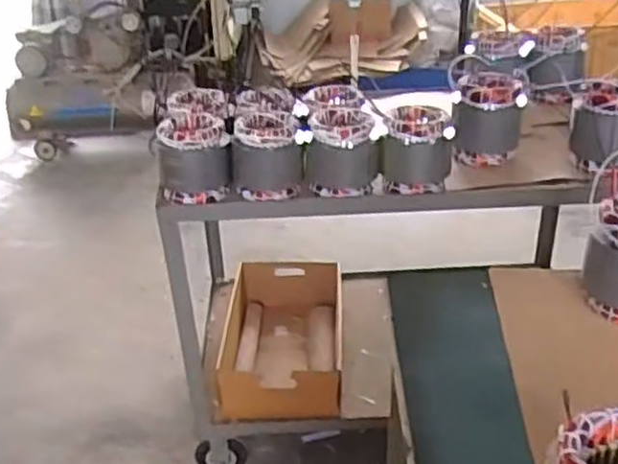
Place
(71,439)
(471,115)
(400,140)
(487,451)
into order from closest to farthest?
1. (487,451)
2. (400,140)
3. (471,115)
4. (71,439)

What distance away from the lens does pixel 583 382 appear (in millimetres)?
1061

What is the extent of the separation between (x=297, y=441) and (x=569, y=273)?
1.027 meters

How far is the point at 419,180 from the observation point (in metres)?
1.578

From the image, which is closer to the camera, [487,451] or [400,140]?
[487,451]

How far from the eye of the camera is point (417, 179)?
1.577 m

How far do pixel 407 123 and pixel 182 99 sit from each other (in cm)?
53.0

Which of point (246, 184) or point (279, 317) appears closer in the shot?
point (246, 184)

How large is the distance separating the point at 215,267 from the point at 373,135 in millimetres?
1024

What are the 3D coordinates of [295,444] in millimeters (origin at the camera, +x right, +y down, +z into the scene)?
(-38, 601, 2055)

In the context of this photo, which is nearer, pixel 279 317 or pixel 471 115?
pixel 471 115

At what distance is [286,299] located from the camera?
88.62 inches

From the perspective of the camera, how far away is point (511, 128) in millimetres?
1678

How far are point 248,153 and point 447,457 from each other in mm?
788

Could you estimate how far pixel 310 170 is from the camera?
154.9 cm

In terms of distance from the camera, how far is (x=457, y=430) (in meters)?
1.012

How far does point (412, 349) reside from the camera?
1.184 metres

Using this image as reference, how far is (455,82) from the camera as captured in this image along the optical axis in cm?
167.5

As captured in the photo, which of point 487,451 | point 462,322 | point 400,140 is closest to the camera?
point 487,451

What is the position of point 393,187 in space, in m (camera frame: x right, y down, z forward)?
(0.183, -0.097, 1.581)

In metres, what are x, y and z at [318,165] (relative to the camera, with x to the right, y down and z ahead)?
(0.020, -0.141, 1.539)

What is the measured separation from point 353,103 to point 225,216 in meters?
0.387

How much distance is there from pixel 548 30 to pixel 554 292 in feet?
3.365
